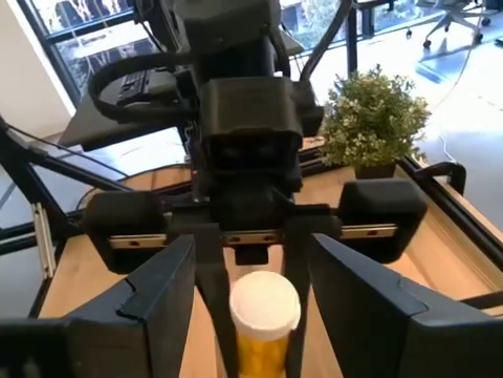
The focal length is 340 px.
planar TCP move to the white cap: Right: 0 cm, down: 3 cm.
